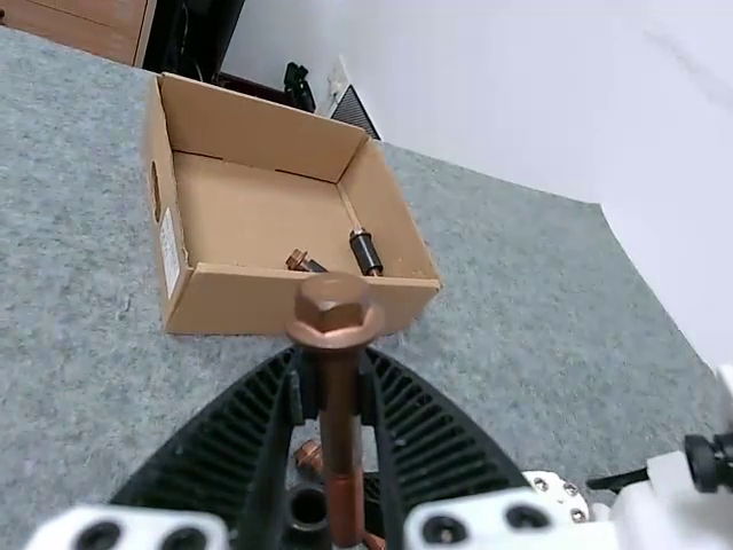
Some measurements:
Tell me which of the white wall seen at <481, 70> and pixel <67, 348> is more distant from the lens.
The white wall seen at <481, 70>.
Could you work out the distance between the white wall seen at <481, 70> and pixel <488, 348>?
0.663 metres.
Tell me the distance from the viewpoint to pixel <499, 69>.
0.916 metres.
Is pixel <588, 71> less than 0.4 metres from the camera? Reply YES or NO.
NO.
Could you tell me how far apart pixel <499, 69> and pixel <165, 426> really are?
0.843 metres.
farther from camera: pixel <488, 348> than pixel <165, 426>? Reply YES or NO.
YES.
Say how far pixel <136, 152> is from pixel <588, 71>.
0.660 metres.
